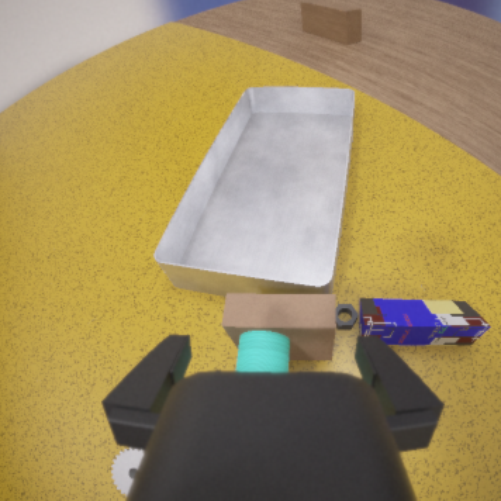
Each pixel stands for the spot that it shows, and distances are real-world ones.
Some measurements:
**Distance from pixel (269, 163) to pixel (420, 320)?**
26 centimetres

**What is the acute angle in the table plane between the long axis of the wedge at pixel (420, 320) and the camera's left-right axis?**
11 degrees

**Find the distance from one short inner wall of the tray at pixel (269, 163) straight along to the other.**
30 centimetres

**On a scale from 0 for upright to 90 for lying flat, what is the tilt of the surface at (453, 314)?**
46 degrees

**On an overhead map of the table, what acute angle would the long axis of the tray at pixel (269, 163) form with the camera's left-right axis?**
74 degrees

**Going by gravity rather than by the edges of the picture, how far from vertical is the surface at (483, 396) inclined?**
90 degrees

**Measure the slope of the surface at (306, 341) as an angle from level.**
90 degrees

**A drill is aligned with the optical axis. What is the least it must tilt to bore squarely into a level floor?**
37 degrees

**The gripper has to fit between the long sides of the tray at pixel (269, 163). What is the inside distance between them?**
15 centimetres

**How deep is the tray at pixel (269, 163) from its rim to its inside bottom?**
4 centimetres

